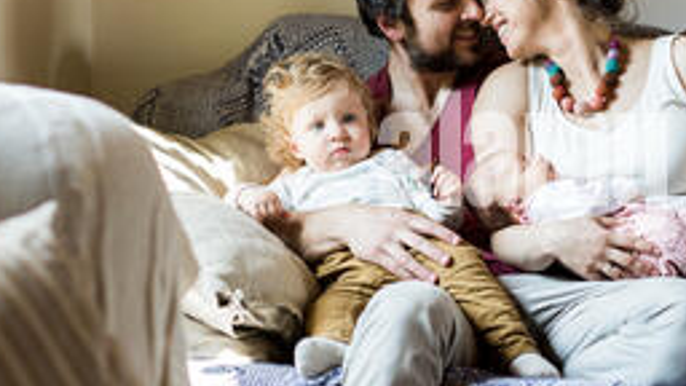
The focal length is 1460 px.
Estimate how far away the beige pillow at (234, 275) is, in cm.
219.1
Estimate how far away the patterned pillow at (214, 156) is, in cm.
256.8
